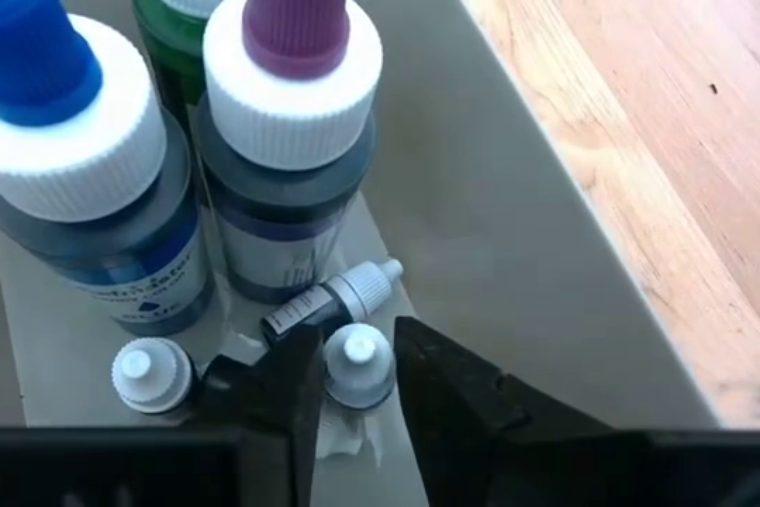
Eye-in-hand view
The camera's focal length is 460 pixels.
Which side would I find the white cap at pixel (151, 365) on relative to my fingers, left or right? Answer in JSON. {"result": "left"}
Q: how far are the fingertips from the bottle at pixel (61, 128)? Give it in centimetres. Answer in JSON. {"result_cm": 7.5}
